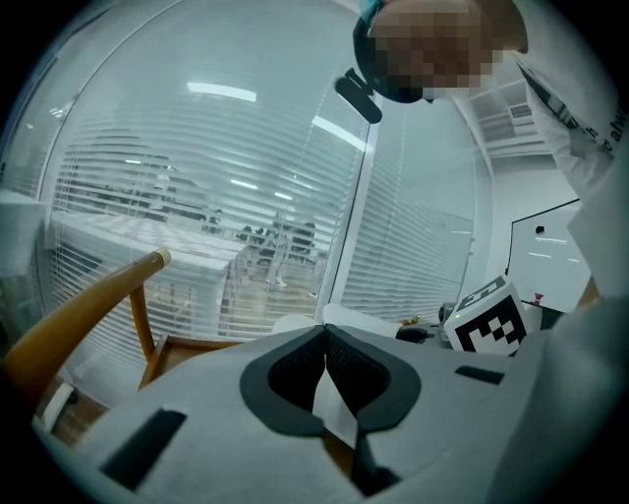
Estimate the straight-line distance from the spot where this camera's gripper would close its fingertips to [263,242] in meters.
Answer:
0.262

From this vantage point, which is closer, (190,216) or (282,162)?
(190,216)

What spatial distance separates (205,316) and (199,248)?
0.537ft

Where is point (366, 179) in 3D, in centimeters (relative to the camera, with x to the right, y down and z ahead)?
(12.8, -20.3, 37.8)

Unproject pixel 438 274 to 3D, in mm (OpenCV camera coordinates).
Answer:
(617, 111, 647)

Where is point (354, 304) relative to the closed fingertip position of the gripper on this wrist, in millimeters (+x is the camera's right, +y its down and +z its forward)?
(101, 111, 339)

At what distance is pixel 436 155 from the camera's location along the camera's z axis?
54.0 centimetres

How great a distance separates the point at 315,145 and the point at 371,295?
0.479 m

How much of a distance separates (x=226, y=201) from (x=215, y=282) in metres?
0.179

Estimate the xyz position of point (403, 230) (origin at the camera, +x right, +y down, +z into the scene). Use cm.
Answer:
(30.1, -7.9, 49.2)

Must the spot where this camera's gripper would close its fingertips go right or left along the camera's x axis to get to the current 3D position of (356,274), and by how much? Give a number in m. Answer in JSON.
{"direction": "right", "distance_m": 0.101}

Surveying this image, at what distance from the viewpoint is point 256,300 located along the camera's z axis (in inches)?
13.14

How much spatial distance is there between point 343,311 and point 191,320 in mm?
358

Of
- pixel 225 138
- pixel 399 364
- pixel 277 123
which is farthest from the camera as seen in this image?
pixel 277 123

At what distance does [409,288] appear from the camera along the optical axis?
55.8 centimetres

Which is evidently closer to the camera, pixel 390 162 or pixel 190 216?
pixel 190 216

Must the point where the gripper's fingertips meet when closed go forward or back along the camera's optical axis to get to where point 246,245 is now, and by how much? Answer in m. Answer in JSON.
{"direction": "forward", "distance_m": 0.197}

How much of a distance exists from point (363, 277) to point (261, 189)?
0.369m

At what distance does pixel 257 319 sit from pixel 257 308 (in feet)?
0.102

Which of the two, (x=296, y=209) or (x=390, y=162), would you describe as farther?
(x=390, y=162)

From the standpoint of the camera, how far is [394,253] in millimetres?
488

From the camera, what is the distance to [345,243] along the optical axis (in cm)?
38.3

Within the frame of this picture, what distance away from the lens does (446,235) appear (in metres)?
0.634

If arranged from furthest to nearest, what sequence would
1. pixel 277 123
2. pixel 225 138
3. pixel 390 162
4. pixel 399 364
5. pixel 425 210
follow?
pixel 425 210 > pixel 390 162 > pixel 277 123 > pixel 225 138 > pixel 399 364

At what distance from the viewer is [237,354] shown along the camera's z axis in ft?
0.220

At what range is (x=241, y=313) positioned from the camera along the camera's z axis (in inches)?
12.72

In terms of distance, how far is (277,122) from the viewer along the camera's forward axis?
0.285 metres
